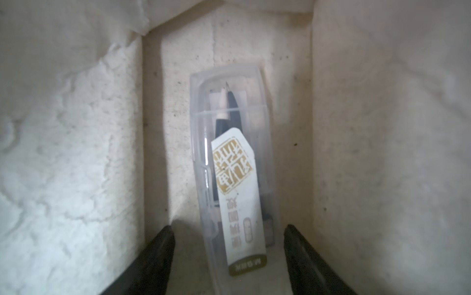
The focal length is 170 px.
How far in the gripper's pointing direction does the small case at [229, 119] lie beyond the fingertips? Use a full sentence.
The forward offset of the small case at [229, 119] from the gripper's fingertips along the tool axis is 0.033 metres.
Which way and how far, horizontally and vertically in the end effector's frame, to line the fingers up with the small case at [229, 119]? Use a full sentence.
The in-plane displacement from the gripper axis to the small case at [229, 119] amounts to 0.001 metres to the left and 0.056 metres up.
